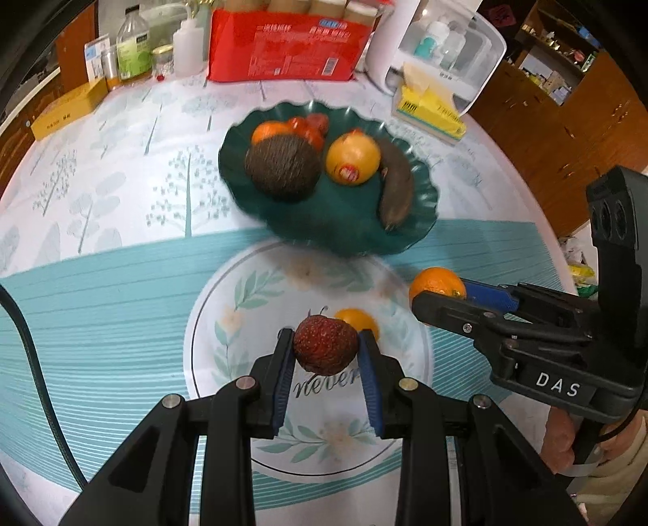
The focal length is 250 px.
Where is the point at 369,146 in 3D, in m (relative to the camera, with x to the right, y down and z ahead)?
(0.047, -0.126, 0.219)

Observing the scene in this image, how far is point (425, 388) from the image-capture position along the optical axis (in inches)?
2.92

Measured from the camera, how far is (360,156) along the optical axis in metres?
0.22

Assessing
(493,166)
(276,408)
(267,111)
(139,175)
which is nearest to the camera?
(276,408)

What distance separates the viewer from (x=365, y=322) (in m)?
0.17

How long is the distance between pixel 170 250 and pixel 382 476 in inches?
10.13

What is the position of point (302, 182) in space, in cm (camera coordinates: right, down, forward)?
(-1.6, -7.5, 19.5)

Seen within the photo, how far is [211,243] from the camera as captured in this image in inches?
7.71

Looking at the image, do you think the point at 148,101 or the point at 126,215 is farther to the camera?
the point at 148,101

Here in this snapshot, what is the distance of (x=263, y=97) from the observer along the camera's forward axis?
1.021 ft

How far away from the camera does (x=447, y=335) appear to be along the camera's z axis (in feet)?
0.70

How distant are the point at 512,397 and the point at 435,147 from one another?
0.40 meters

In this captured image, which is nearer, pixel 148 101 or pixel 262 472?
pixel 262 472

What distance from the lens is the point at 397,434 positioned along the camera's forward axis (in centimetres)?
6.5

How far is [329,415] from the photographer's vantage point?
16.3 centimetres

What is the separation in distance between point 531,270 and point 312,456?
40.6 cm

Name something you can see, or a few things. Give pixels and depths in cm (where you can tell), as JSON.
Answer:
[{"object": "red lychee", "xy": [325, 344], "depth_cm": 10.8}, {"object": "blackened banana", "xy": [394, 188], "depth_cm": 23.0}, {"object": "white floral plate", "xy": [270, 323], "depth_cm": 18.1}, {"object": "worktop", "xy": [100, 194]}, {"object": "stickered yellow-orange citrus", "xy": [353, 159], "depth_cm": 21.6}, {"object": "dark green scalloped plate", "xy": [421, 227], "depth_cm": 23.3}]

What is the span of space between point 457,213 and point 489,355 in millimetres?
260
